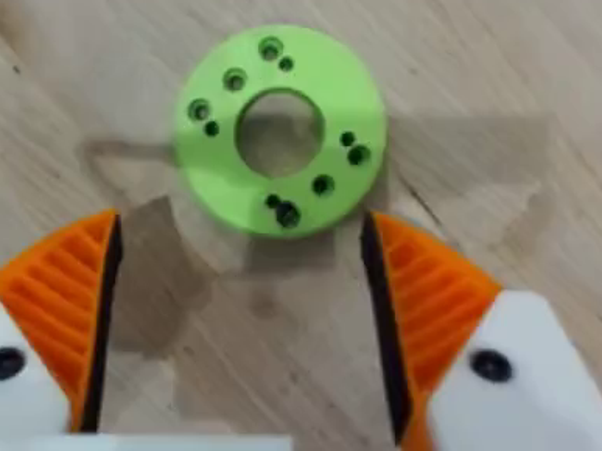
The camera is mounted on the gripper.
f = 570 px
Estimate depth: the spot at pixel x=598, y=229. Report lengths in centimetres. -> 27.8
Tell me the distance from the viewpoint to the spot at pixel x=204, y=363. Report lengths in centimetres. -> 26.3
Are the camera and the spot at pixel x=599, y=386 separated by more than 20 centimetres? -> yes
